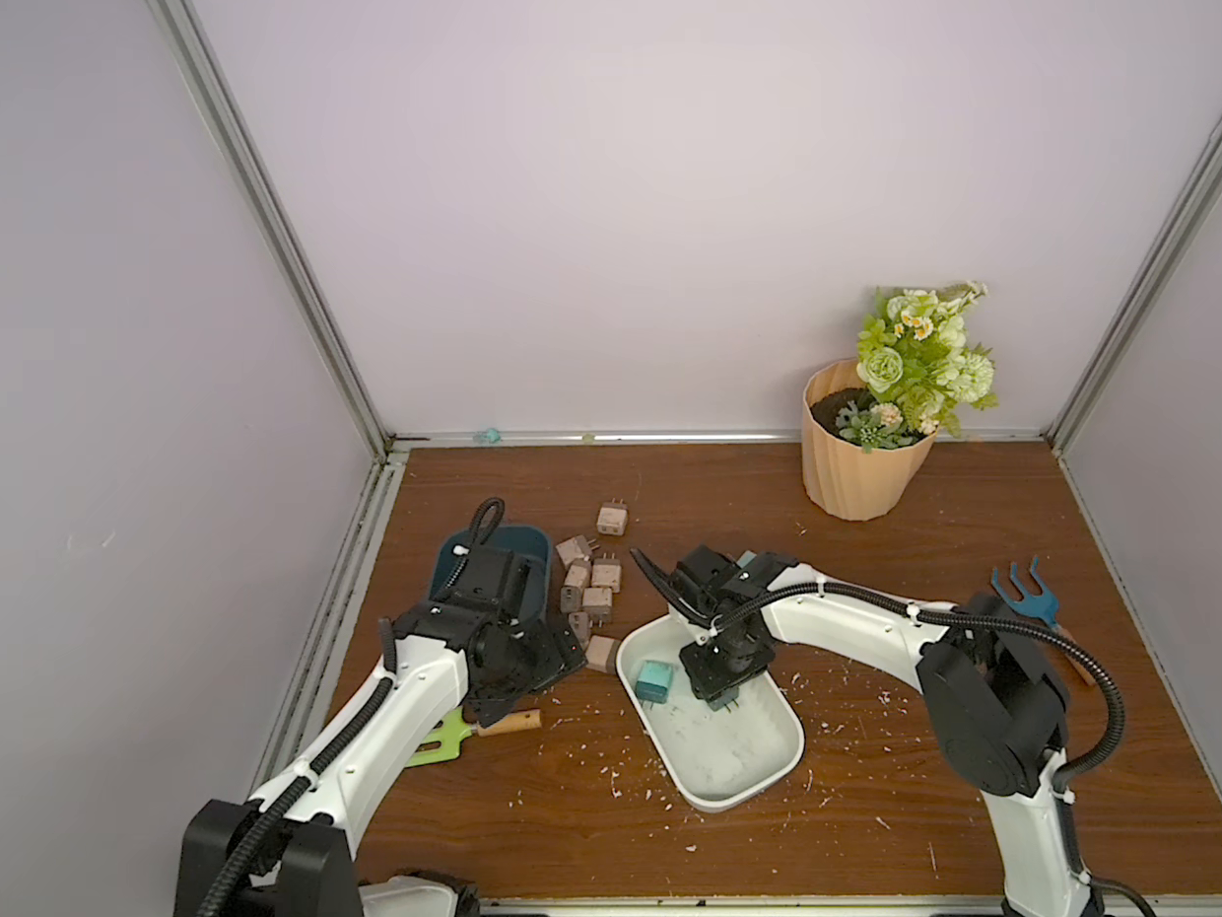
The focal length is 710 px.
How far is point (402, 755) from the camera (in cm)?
52.2
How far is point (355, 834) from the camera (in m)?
0.460
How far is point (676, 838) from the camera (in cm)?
82.7
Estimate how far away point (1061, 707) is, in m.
0.556
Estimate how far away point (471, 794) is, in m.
0.866
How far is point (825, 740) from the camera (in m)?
0.900
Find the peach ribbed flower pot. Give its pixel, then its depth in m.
(845, 478), 1.034 m
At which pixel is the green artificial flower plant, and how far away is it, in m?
(918, 370), 0.934 m
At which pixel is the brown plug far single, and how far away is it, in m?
(611, 517), 1.108 m
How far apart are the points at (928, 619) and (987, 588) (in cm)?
54.5
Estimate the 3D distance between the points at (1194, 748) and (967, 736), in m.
0.616
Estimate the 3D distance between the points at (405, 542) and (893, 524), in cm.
76.3
